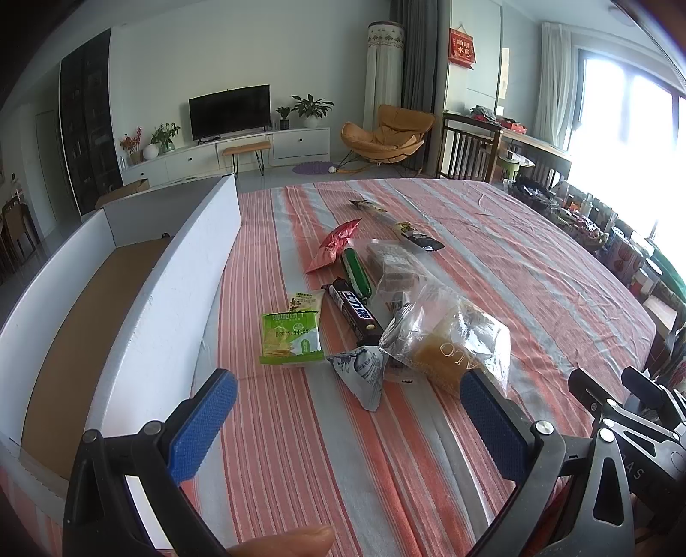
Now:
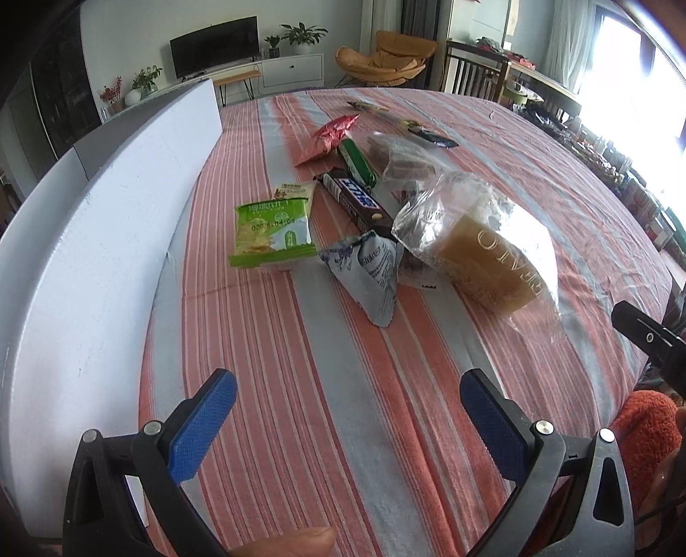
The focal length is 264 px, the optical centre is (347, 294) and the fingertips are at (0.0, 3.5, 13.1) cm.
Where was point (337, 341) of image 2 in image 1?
[338, 420]
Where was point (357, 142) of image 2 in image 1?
[357, 250]
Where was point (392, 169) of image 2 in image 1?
[385, 282]
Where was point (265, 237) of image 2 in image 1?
[286, 343]
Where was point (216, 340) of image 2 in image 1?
[248, 416]
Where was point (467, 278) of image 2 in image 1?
[435, 375]
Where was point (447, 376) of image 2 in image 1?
[418, 446]
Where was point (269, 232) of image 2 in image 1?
[289, 339]
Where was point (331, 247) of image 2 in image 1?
[335, 355]
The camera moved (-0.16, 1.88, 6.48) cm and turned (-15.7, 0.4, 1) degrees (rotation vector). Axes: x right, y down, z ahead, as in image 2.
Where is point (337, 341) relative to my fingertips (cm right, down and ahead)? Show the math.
Match in image 1: (338, 420)
Lens distortion: small
With the camera's turn undone = (338, 420) rotated by (15.7, -0.4, -1) degrees = (338, 340)
Parallax in x = 338 − 337 = 1 px, too small to triangulate
Depth ≈ 15.3 cm
Right of the camera = (x − centre x) × depth ÷ focal length = (337 − 347) × 15.3 ÷ 264 = -0.6 cm
Down from the camera = (y − centre y) × depth ÷ focal length = (341 − 294) × 15.3 ÷ 264 = 2.7 cm
From the fingertips = (right, down, depth) − fingertips = (-0.6, 2.7, 15.3) − (0.0, 3.5, 13.1) = (-0.6, -0.8, 2.2) cm
Between the fingers? no
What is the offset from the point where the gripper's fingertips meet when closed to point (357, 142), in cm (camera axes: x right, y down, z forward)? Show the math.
Match in image 1: (357, 250)
Lens distortion: too large to triangulate
Depth ≈ 27.7 cm
Right of the camera ≈ 1.2 cm
Down from the camera ≈ -18.2 cm
From the fingertips = (right, down, depth) − fingertips = (1.2, -18.2, 27.7) − (0.0, 3.5, 13.1) = (1.2, -21.7, 14.6) cm
Between the fingers? no
